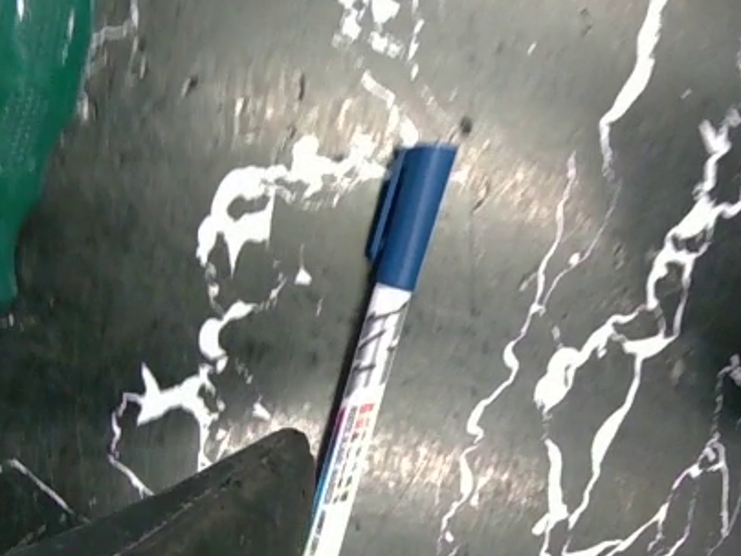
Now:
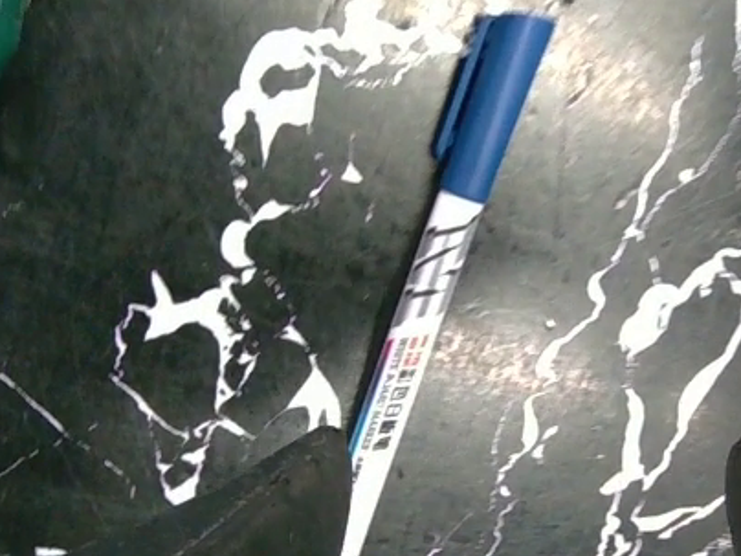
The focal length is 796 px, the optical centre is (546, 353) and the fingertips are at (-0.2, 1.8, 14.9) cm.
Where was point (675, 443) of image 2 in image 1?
[592, 484]
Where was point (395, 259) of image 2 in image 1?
[342, 343]
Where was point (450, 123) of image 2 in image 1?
[380, 231]
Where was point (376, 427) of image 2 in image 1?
[335, 483]
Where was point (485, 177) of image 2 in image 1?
[411, 270]
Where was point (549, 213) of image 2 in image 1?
[465, 297]
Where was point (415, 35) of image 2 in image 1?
[348, 166]
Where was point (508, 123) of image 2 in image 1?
[427, 228]
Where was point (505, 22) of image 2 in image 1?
[418, 151]
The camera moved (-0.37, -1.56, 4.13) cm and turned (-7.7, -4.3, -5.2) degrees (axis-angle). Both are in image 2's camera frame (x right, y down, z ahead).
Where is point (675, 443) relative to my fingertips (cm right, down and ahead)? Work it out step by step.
Same point in image 1: (592, 484)
Lens distortion: small
With the camera's turn undone = (592, 484) rotated by (7.7, 4.3, 5.2) degrees = (644, 383)
Shift in y = 383 - 443 = -60 px
Pixels from centre = 383 - 353 = 30 px
Depth = (focal length · move down - pixels from centre · move ahead) / shift = (796 · (-1.56) - 30 · 4.13) / (-60) = (-1241.76 - 123.9) / (-60) = -1365.66 / (-60) = 22.8 cm
Right of the camera = (x - centre x) · depth / focal length = (675 - 546) · 22.8 / 796 = 3.7 cm
Down from the camera = (y - centre y) · depth / focal length = (443 - 353) · 22.8 / 796 = 2.6 cm
From the fingertips = (right, down, depth) - fingertips = (3.7, 2.6, 22.8) - (-0.2, 1.8, 14.9) = (3.9, 0.8, 7.9) cm
If I closed now, would that point be between the fingertips? no
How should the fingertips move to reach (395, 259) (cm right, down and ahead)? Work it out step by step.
Same point in image 1: (342, 343)
Lens distortion: small
With the camera's turn undone = (342, 343) rotated by (7.7, 4.3, 5.2) degrees = (409, 221)
Shift in y = 221 - 259 = -38 px
Pixels from centre = 221 - 353 = -132 px
Depth = (focal length · move down - pixels from centre · move ahead) / shift = (796 · (-1.56) - (-132) · 4.13) / (-38) = (-1241.76 - (-545.16)) / (-38) = -696.6 / (-38) = 18.3 cm
Right of the camera = (x - centre x) · depth / focal length = (395 - 546) · 18.3 / 796 = -3.5 cm
Down from the camera = (y - centre y) · depth / focal length = (259 - 353) · 18.3 / 796 = -2.2 cm
From the fingertips = (right, down, depth) - fingertips = (-3.5, -2.2, 18.3) - (-0.2, 1.8, 14.9) = (-3.3, -4.0, 3.4) cm
If I closed now, would that point be between the fingertips? no
